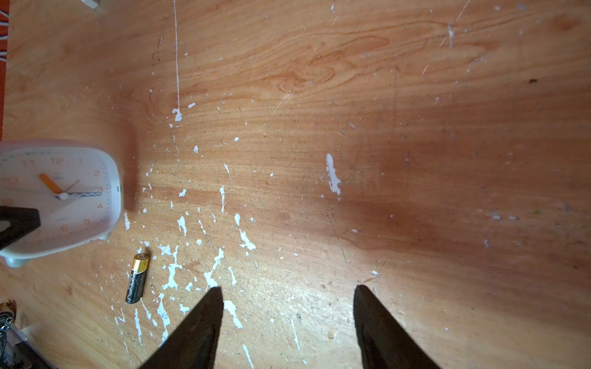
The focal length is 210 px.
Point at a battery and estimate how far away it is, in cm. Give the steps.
Position in the image: (142, 258)
Opposite edges: (132, 303), (142, 253)
Size in pixels = √((142 − 132)² + (303 − 253)²) = 51 px
True size ≈ 5.3 cm
Depth = focal length × true size ÷ size in pixels = 210 × 5.3 ÷ 51 = 21.8 cm
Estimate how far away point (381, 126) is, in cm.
14.0
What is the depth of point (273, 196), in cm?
17.3
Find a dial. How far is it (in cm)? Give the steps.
Position in the image: (62, 181)
Opposite edges: (58, 147), (61, 248)
Size in pixels = √((61 − 58)² + (248 − 147)²) = 101 px
True size ≈ 9.0 cm
Depth = focal length × true size ÷ size in pixels = 210 × 9.0 ÷ 101 = 18.7 cm
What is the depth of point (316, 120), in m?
0.159
